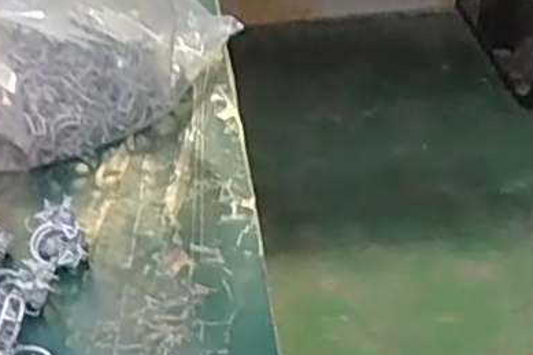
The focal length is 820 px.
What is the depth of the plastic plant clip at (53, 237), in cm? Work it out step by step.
Edge pixels: (65, 197), (65, 269)
Physical size ≈ 4.0 cm
Size in the image = 269 - 197 = 72 px
Depth = focal length * physical size / size in the image = 820 * 4.0 / 72 = 45.6 cm
